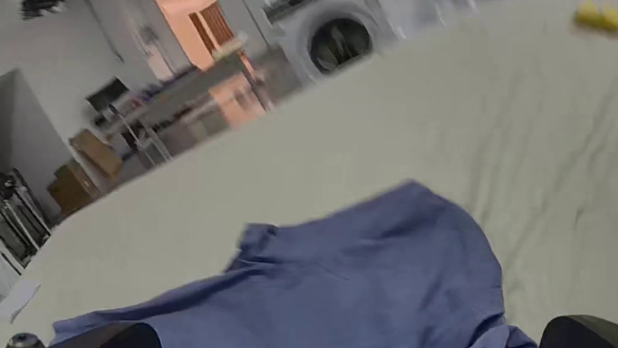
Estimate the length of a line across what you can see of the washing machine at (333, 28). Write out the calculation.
Actual size ≈ 58.4 cm
Edge pixels: (285, 53), (380, 6)
Size in pixels = sqrt((380 - 285)^2 + (53 - 6)^2) = 106 px
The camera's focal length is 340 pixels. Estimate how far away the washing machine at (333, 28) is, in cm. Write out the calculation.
Distance from the camera = focal length * actual size / size in pixels = 340 * 58.4 / 106 = 187.3 cm
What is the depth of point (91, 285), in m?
0.523
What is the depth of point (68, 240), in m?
0.838
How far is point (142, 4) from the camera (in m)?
5.744
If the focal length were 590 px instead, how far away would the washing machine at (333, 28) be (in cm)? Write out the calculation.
Distance from the camera = focal length * actual size / size in pixels = 590 * 58.4 / 106 = 325.1 cm
